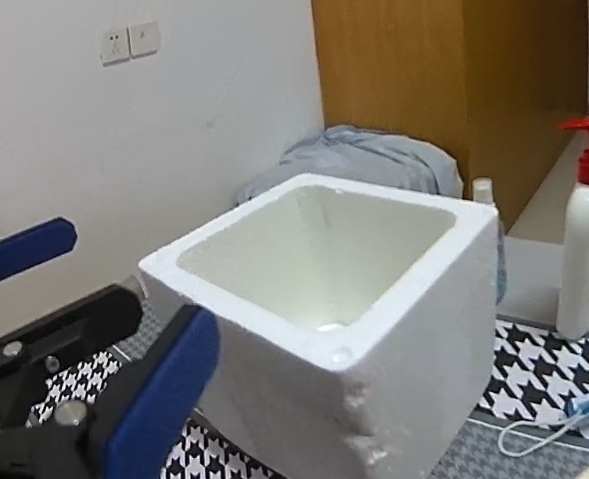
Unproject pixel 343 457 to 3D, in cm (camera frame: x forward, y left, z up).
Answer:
(24.1, -2.0, -11.9)

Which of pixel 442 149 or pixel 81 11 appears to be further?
pixel 442 149

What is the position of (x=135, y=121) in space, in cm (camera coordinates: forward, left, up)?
(122.1, 44.0, 29.6)

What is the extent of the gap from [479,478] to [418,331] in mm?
144

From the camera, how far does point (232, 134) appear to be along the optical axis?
1.481 m

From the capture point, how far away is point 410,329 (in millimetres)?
228

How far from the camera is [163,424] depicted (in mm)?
91

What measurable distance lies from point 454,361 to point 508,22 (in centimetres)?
168.4

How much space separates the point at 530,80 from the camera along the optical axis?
184.4 centimetres

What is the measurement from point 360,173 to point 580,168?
1117mm

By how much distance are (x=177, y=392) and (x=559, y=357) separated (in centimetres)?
37.0

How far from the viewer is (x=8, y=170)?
3.247 feet

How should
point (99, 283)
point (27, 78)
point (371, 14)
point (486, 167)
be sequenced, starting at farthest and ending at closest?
1. point (486, 167)
2. point (371, 14)
3. point (99, 283)
4. point (27, 78)

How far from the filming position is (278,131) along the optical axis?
63.87 inches

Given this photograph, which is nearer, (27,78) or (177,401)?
(177,401)

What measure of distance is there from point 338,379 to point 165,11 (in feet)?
4.113

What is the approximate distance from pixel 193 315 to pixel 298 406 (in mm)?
147

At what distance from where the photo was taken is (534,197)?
2171mm

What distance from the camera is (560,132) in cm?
244.7

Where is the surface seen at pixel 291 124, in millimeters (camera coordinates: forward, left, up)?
(1664, 17, 400)

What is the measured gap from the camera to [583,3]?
2.646 m

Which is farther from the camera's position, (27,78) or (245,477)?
(27,78)

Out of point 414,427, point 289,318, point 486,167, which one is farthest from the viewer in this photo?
point 486,167
